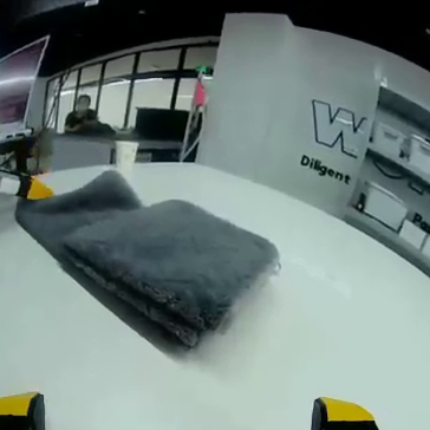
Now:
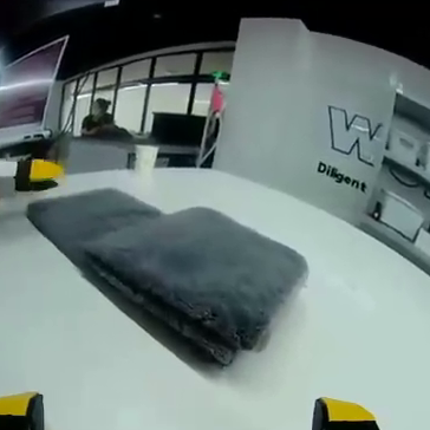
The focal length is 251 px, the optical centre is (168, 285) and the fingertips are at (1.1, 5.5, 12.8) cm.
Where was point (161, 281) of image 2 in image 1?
[130, 270]
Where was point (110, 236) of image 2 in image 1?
[86, 229]
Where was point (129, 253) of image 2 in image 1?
[104, 245]
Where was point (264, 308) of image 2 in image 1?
[227, 292]
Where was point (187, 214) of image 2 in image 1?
[161, 206]
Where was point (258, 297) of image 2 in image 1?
[223, 282]
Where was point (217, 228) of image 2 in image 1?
[189, 219]
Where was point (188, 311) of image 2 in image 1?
[155, 296]
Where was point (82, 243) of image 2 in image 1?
[61, 237]
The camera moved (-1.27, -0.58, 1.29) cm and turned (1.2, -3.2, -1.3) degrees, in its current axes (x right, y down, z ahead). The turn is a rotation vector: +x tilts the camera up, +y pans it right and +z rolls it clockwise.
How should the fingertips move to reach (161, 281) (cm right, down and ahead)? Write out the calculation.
Same point in image 1: (130, 270)
Lens distortion: small
With the camera's turn undone = (130, 270) rotated by (-1.2, 3.2, 1.3) degrees = (145, 275)
Disparity in x = 145 - 161 = -16 px
Pixels from centre = 145 - 168 = -23 px
Depth = (focal length × move right - pixels from centre × move ahead) / disparity = (251 × (-1.27) - (-23) × 1.29) / (-16) = (-318.77 - (-29.67)) / (-16) = -289.1 / (-16) = 18.1 cm
Right of the camera = (x - centre x) × depth / focal length = (161 - 168) × 18.1 / 251 = -0.5 cm
Down from the camera = (y - centre y) × depth / focal length = (281 - 285) × 18.1 / 251 = -0.3 cm
Offset = (right, down, depth) - fingertips = (-0.5, -0.3, 18.1) - (1.1, 5.5, 12.8) = (-1.6, -5.8, 5.3) cm
Between the fingers? no
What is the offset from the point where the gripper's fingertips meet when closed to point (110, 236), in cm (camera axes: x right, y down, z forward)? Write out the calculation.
Same point in image 1: (86, 229)
Lens distortion: small
With the camera's turn undone = (86, 229) rotated by (-1.2, 3.2, 1.3) degrees = (103, 234)
Disparity in x = 103 - 110 = -7 px, too small to triangulate
Estimated depth ≈ 22.3 cm
Right of the camera ≈ -5.3 cm
Down from the camera ≈ -4.5 cm
Offset = (right, down, depth) - fingertips = (-5.3, -4.5, 22.3) - (1.1, 5.5, 12.8) = (-6.4, -10.0, 9.5) cm
Between the fingers? no
